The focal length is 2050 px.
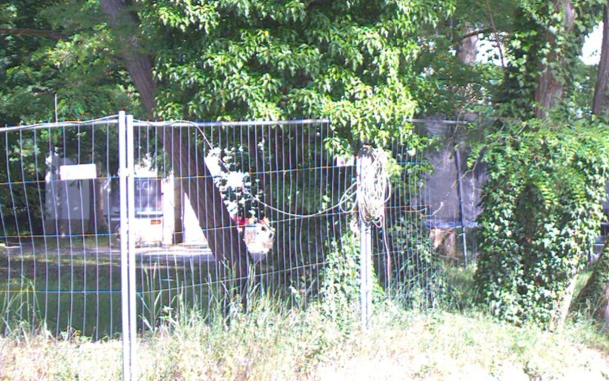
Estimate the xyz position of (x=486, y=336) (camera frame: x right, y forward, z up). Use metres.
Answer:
(1.49, 16.82, -1.18)

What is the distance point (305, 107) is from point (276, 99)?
48cm

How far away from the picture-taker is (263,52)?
49.8ft

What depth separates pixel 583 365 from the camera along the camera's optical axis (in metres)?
17.0

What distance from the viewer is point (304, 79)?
15.2 meters

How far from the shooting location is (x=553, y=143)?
53.0ft

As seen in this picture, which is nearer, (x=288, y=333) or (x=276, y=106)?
(x=288, y=333)

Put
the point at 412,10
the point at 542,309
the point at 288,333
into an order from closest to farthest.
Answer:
the point at 288,333 < the point at 412,10 < the point at 542,309

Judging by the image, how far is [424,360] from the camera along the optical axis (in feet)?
50.1

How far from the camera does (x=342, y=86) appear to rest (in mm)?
15251

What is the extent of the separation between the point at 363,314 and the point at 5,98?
50.7 ft

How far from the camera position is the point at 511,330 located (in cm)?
1739

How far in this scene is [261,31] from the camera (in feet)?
50.4

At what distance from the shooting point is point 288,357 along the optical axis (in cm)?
1300

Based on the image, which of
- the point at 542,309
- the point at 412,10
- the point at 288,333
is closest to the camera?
the point at 288,333

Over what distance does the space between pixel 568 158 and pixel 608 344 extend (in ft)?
6.67

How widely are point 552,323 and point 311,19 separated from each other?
3.96 m

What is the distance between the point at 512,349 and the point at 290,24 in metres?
3.34

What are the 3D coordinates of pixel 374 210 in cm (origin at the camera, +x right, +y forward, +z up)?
(54, 1589, -15)

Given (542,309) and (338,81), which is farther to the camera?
(542,309)

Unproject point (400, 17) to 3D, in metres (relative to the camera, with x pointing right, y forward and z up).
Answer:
(0.70, 15.17, 1.26)

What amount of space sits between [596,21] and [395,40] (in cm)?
235
